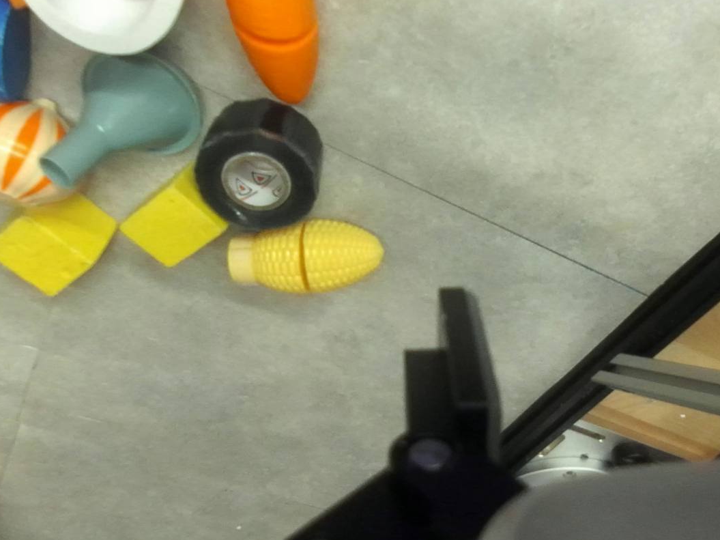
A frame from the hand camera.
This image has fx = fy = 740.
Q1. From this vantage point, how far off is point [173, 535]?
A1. 0.620 m.

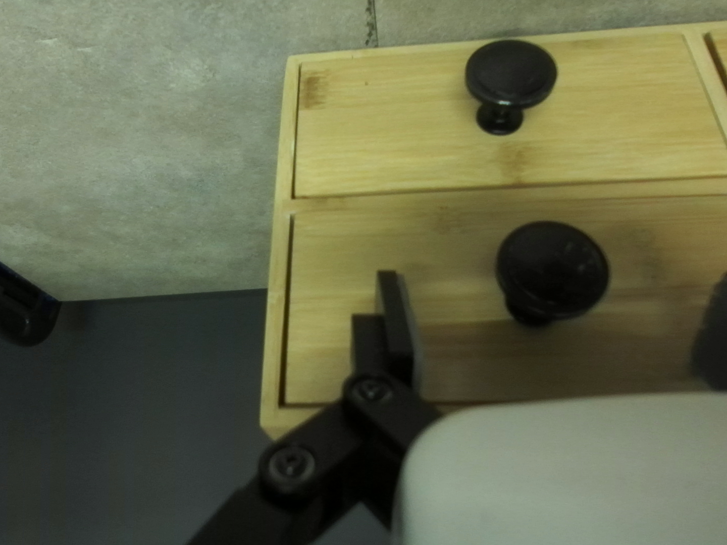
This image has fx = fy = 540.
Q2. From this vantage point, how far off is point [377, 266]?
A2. 0.181 m.

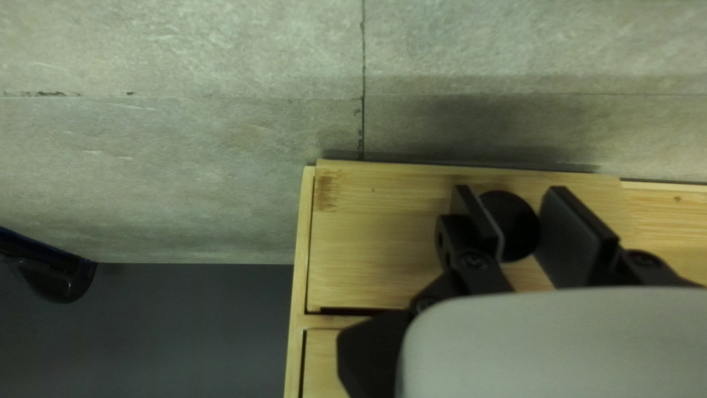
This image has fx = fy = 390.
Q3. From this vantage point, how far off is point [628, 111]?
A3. 0.165 m.

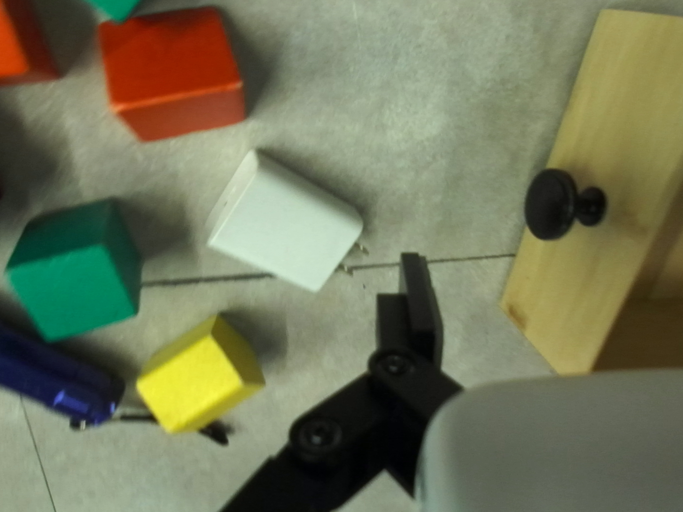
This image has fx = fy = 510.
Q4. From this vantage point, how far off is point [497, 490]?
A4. 0.066 m.

